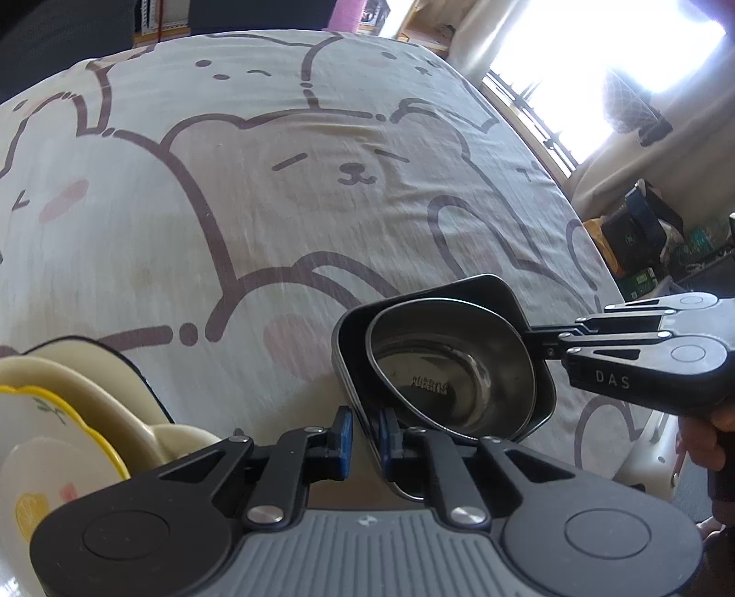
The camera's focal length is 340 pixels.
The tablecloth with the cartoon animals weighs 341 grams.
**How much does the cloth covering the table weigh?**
The tablecloth weighs 341 grams.

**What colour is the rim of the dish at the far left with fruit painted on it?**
Yellow

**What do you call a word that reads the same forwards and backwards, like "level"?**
A palindrome

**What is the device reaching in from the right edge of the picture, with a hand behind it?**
A black and grey gripper

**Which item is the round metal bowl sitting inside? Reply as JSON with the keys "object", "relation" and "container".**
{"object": "round metal bowl", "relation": "in", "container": "dark square tray"}

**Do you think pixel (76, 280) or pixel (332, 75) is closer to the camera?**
pixel (76, 280)

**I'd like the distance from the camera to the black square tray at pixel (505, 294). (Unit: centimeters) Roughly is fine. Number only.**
21

